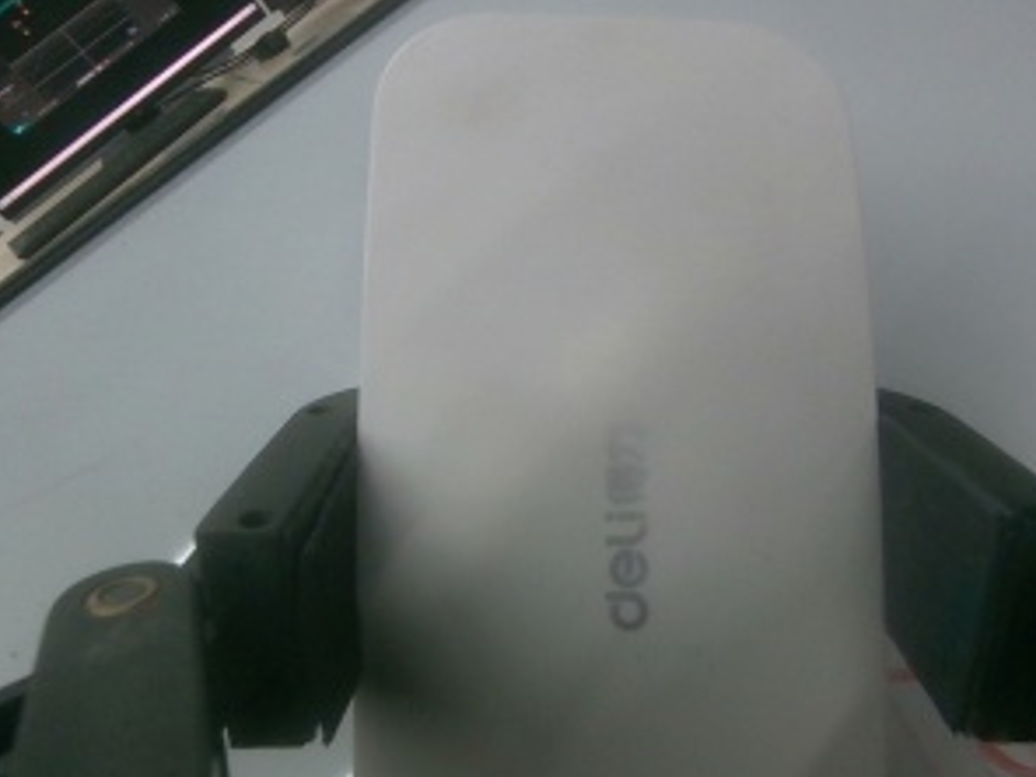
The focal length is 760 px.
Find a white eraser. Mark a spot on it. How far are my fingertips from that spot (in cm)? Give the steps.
Where the fingertips would meet: pixel (604, 442), depth ~ 11.4 cm
White eraser: pixel (617, 491), depth ~ 8.7 cm
Forward = object depth - fingertip depth = 8.7 - 11.4 = -2.7 cm
Right of the fingertips ~ -0.1 cm
Down from the fingertips ~ 0.4 cm
Straight-line distance = sqrt(forward**2 + right**2 + down**2) = sqrt((-2.7)**2 + (-0.1)**2 + 0.4**2) = 2.7 cm
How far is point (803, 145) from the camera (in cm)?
9.5
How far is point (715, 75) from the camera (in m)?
0.096
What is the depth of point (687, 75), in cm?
9.6
